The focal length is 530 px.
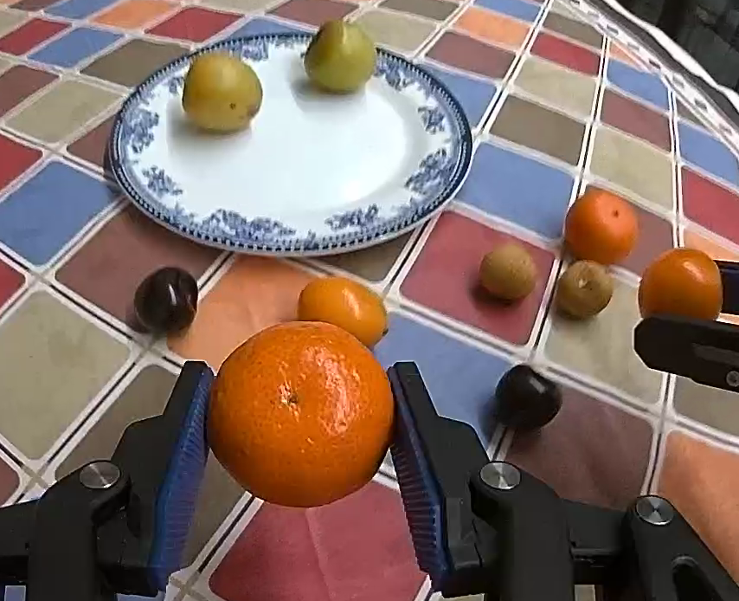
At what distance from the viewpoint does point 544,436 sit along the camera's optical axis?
0.705 ft

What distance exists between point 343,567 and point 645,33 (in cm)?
62.5

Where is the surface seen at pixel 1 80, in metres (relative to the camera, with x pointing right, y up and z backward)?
(-0.298, 0.175, -0.330)

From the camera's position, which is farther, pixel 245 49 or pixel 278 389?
pixel 245 49

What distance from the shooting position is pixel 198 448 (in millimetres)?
98

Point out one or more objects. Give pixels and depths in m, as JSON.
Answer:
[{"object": "large mandarin", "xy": [301, 433], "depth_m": 0.093}, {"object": "blue-rimmed white plate", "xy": [305, 173], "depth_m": 0.289}]

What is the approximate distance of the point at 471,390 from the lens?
0.739ft

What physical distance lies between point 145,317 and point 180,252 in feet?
0.173

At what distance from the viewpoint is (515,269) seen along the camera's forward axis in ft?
0.790

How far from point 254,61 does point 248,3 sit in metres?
0.131

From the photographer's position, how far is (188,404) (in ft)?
0.323

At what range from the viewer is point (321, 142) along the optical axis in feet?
1.010

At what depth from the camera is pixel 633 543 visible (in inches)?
2.71

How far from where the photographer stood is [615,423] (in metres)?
0.221

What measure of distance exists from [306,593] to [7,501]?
0.400 feet

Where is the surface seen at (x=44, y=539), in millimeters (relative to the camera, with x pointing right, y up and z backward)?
(-44, -36, -60)

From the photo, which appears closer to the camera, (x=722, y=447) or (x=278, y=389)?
(x=278, y=389)

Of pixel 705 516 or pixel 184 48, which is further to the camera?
pixel 184 48
